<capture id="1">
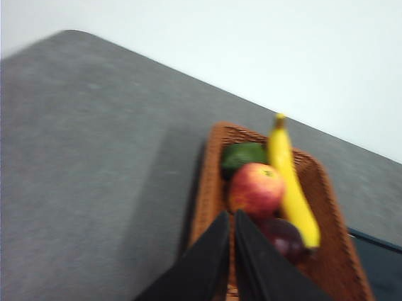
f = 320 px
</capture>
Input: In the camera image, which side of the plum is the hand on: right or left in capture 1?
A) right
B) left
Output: B)
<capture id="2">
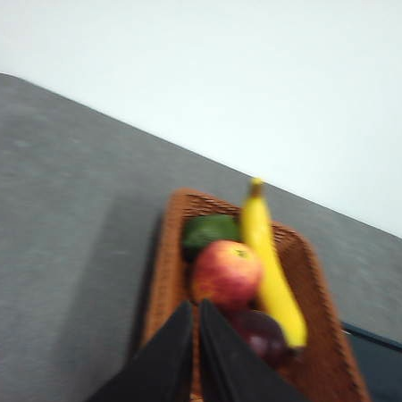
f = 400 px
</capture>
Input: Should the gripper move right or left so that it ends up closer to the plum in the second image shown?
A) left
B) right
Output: B)
